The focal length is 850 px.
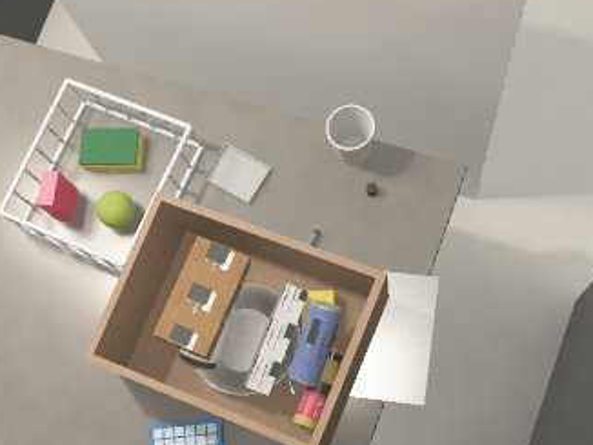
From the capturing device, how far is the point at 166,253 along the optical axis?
1.487m

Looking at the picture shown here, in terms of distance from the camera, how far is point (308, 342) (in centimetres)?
134.7

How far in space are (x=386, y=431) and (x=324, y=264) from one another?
844 mm

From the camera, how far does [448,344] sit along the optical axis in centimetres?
209.8

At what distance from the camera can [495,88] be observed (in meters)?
1.626

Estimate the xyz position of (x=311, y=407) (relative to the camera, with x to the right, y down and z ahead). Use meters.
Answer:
(0.025, 0.306, 1.376)

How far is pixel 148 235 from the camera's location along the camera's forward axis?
138.2cm

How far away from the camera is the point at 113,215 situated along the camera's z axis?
1512 mm

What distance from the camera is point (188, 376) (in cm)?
146.2

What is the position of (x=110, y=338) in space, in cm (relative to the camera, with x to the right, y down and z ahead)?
(-30.7, 19.1, 136.7)

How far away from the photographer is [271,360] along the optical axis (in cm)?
137.1
